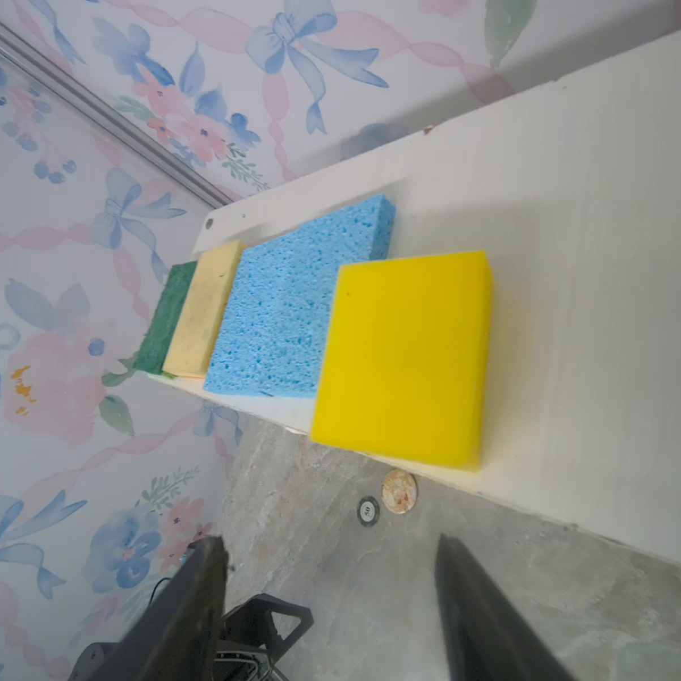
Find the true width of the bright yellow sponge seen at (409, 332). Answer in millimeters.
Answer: 73 mm
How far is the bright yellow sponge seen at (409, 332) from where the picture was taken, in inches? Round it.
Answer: 7 in
